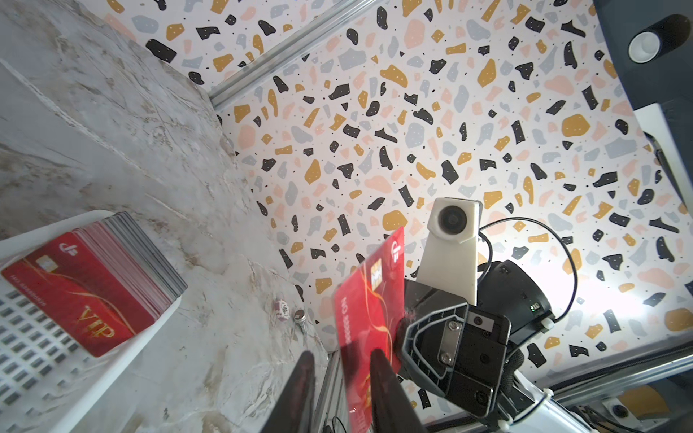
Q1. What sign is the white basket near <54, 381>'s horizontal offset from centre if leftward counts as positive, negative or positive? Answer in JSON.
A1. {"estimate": "positive"}

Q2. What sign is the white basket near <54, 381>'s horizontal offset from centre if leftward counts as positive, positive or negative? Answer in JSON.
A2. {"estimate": "positive"}

